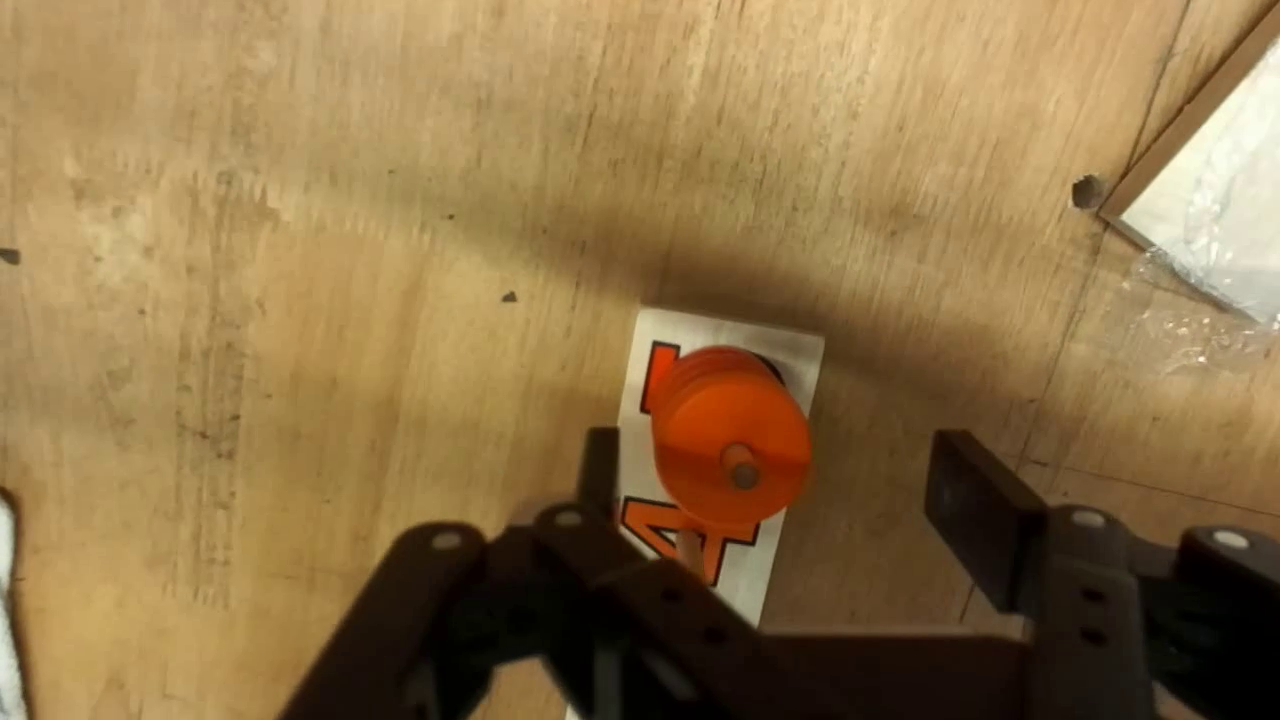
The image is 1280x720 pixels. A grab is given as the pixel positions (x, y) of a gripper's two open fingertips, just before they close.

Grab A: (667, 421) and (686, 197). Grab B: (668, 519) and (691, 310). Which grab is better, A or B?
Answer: B

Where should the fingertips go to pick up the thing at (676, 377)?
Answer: [[617, 455], [828, 385]]

